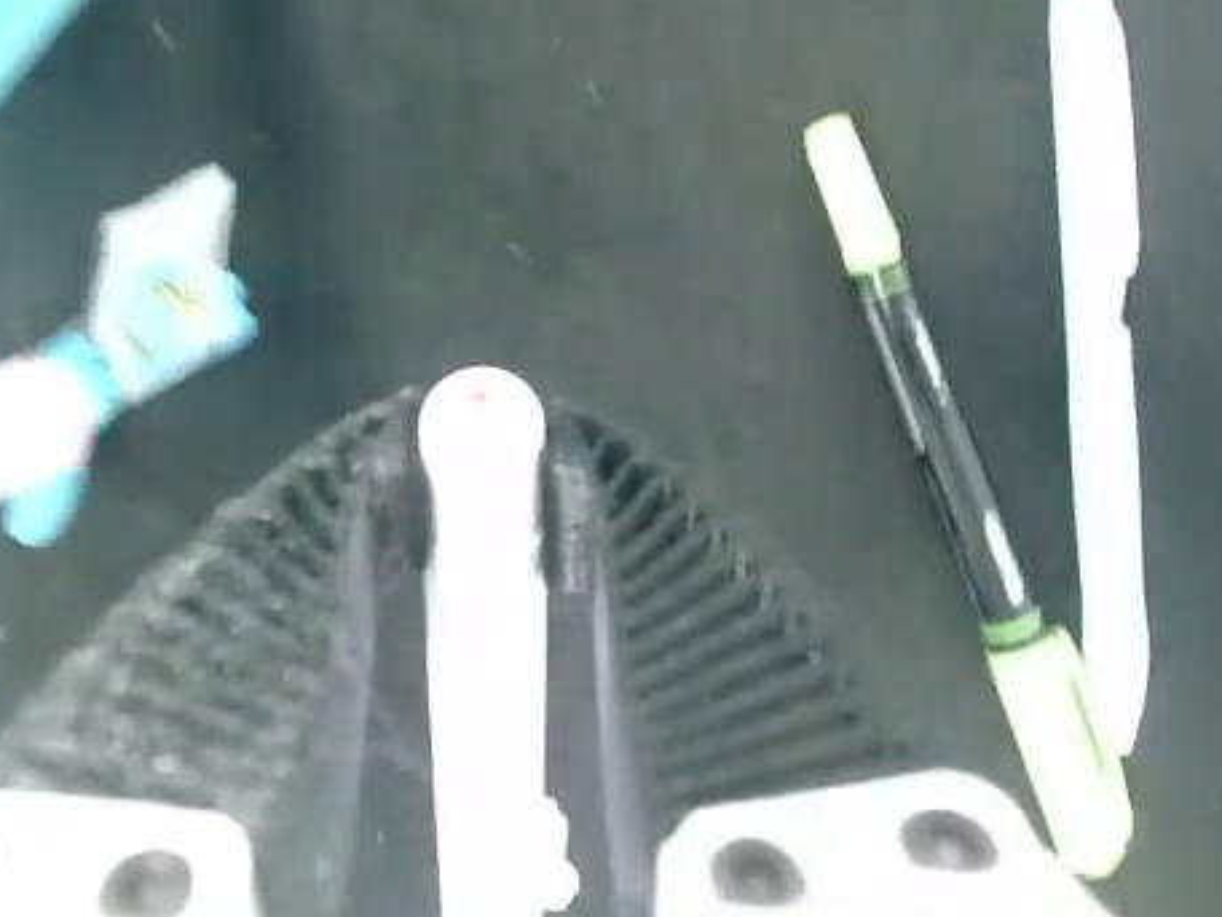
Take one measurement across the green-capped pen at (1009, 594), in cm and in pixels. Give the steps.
Physical span ≈ 14.5 cm
Edge pixels: (832, 117), (1111, 868)
Span in the image = √((1111 - 832)² + (868 - 117)²) = 801 px
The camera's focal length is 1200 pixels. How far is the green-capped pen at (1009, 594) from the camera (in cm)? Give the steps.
Distance = focal length × physical span / span in the image = 1200 × 14.5 / 801 = 21.7 cm
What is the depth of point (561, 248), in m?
0.227
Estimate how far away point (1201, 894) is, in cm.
22.0
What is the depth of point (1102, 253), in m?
0.225
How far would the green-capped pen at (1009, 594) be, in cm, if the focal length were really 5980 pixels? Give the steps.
Distance = focal length × physical span / span in the image = 5980 × 14.5 / 801 = 108.3 cm
